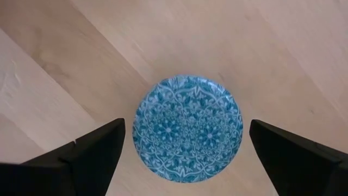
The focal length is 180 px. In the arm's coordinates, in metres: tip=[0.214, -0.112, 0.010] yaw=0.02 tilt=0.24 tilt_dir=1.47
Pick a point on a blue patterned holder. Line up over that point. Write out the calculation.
Blue patterned holder: pixel (187, 128)
Spot straight below the gripper: (190, 128)
Gap right in the image ≈ -0.003 m
Gap up in the image ≈ 0.004 m
Image right, in the arm's axes = (cos(yaw), sin(yaw)) = (cos(0.02), sin(0.02)) = (1.000, 0.020)
Image up, in the arm's axes = (-sin(yaw), cos(yaw)) = (-0.020, 1.000)
Move = gap right × image right + gap up × image up = -0.003 × (1.000, 0.020) + 0.004 × (-0.020, 1.000) = (-0.003, 0.004) m
Goal = tip + move = (0.214, -0.112) + (-0.003, 0.004) = (0.211, -0.108) m
Length of the move = √((-0.003)² + 0.004²) = 0.005 m
Lined up to begin with (within 0.02 m)? 0.005 < 0.02, so yes
